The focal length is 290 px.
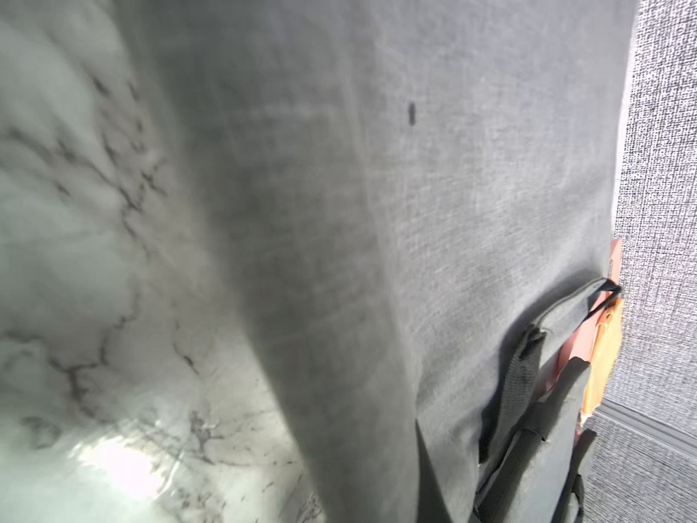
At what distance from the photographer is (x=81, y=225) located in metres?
0.079

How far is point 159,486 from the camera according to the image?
0.335 ft

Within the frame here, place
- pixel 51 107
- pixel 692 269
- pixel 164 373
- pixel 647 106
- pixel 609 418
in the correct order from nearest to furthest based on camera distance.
pixel 51 107 → pixel 164 373 → pixel 647 106 → pixel 692 269 → pixel 609 418

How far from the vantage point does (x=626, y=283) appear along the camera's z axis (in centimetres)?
54.9

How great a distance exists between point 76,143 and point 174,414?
0.252ft

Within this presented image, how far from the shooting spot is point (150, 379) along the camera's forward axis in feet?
0.309

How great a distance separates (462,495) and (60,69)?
0.138 metres

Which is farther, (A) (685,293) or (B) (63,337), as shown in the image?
(A) (685,293)

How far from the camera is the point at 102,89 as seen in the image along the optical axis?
0.076 m

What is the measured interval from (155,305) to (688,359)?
0.907 meters

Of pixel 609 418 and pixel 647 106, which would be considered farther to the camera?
pixel 609 418

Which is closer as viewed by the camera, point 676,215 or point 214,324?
point 214,324

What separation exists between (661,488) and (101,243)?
1098 millimetres

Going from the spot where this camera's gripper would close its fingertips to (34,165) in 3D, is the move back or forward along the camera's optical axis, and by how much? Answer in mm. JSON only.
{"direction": "back", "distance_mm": 22}

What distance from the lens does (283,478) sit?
0.134 m

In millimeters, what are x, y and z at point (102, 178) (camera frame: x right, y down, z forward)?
(-60, -19, 79)

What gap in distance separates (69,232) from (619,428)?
113.7 centimetres

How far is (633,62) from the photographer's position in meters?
0.382

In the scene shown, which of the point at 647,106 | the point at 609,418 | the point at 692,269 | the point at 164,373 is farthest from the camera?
the point at 609,418

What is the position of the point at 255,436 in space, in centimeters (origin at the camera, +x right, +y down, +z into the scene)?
(-3.6, 6.5, 12.0)

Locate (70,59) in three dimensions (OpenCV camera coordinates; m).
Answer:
(-0.062, -0.042, 0.072)

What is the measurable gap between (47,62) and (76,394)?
0.246 ft

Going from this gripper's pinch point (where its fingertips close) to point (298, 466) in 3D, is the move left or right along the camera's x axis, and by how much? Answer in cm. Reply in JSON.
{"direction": "left", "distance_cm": 2.2}

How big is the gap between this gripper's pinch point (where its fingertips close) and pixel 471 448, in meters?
0.182

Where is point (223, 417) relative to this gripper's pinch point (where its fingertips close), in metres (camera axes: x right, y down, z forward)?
(-0.054, 0.002, 0.016)

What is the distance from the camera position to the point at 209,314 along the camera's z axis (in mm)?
101

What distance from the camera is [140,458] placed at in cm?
9.7
